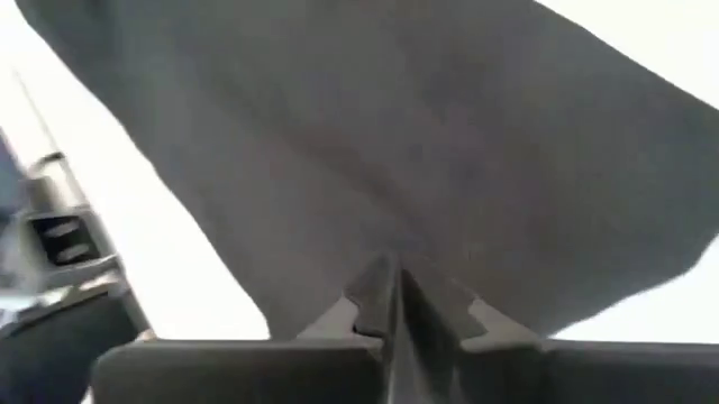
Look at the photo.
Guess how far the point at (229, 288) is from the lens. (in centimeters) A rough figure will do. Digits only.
22
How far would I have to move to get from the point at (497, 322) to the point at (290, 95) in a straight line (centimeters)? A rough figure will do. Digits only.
17
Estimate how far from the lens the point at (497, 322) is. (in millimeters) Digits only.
63
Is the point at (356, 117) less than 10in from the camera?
yes
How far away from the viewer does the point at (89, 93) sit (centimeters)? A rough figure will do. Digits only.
26
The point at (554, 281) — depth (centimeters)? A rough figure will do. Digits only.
16
